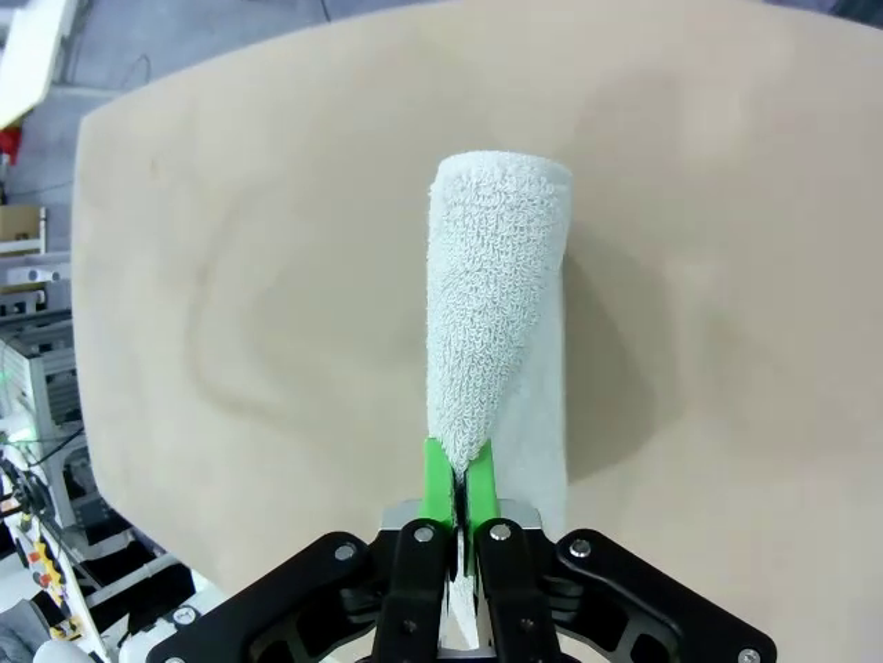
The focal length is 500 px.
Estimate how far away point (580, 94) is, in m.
0.265
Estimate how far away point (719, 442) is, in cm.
26.0
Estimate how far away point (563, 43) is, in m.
0.263
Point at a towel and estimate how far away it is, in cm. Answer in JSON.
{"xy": [498, 203], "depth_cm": 12.6}
